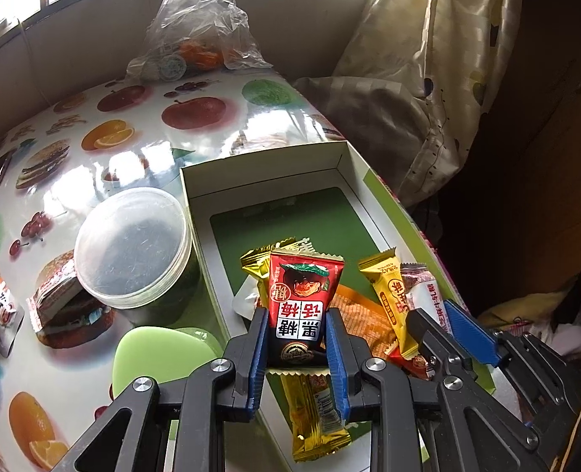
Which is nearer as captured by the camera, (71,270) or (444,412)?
(444,412)

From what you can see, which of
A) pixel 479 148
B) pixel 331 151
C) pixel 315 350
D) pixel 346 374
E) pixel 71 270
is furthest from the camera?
pixel 479 148

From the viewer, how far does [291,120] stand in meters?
0.295

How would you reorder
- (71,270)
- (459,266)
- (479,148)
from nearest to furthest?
1. (71,270)
2. (479,148)
3. (459,266)

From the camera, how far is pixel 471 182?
0.678 metres

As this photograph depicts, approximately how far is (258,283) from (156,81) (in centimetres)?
39.6

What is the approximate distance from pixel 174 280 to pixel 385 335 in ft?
0.457

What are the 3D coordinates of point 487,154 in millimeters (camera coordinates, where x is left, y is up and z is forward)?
(-591, 259, 587)

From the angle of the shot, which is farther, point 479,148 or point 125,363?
point 479,148

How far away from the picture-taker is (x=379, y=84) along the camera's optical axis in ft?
1.516

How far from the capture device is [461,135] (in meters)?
0.443

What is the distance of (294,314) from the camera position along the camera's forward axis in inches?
4.45

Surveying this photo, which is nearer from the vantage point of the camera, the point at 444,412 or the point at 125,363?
the point at 444,412

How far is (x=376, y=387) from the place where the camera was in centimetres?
6.8

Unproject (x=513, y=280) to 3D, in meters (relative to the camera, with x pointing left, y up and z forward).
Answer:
(-0.721, -0.133, 0.596)

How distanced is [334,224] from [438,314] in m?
0.109

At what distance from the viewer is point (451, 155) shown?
0.461 metres

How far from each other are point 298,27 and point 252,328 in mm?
627

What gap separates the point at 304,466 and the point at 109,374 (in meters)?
0.140

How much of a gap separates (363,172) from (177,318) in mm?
186

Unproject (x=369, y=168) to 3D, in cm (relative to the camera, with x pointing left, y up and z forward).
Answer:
(-6.6, 5.8, 20.6)

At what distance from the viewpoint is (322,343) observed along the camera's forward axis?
0.110 meters

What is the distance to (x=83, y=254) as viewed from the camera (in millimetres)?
105
